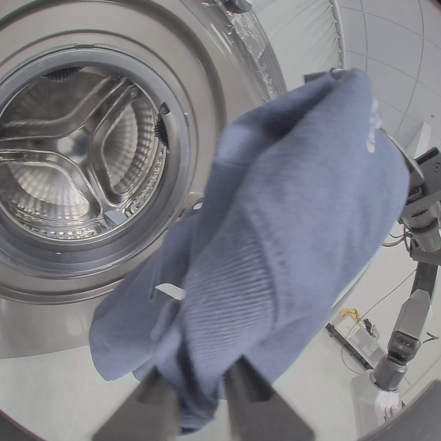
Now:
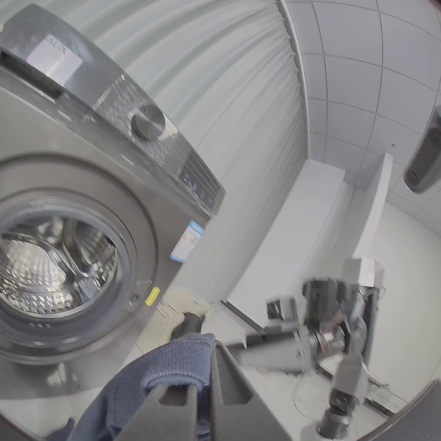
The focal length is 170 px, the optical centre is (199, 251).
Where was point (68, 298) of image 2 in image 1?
[91, 230]
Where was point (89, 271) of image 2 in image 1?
[117, 202]
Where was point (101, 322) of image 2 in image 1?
[141, 247]
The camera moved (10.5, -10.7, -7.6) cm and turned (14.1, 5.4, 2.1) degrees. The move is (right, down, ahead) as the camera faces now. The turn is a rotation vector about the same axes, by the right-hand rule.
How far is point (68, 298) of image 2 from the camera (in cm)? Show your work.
In image 1: (91, 230)
Lens distortion: too large to triangulate
Estimated depth ≈ 51.6 cm
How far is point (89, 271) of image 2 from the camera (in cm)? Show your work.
In image 1: (117, 202)
Lens distortion: too large to triangulate
Estimated depth ≈ 59.2 cm
